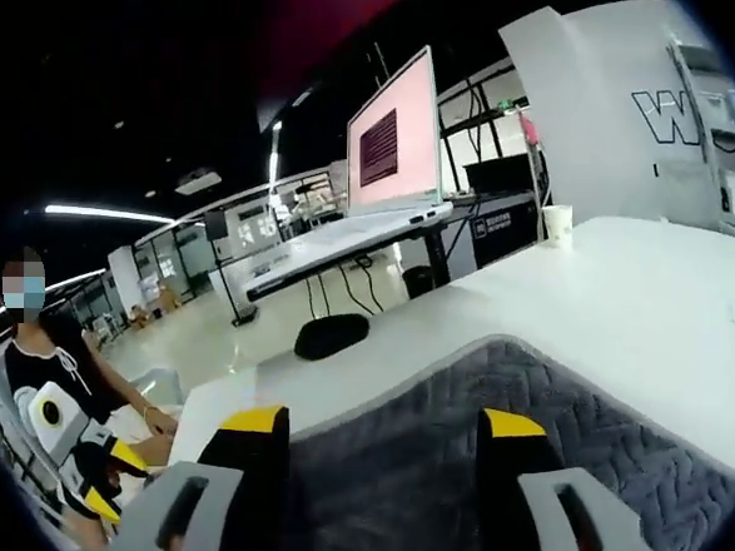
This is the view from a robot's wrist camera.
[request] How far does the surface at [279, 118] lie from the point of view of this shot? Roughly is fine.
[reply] Roughly 51cm from the viewpoint.
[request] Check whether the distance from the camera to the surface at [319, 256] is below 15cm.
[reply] No
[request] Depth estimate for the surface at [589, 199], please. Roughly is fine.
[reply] I'd estimate 152cm.
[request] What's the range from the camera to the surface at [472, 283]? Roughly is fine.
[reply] 40cm or so.
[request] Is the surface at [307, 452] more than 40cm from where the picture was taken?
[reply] No
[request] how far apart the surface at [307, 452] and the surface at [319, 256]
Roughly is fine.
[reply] Around 19cm, point to point.
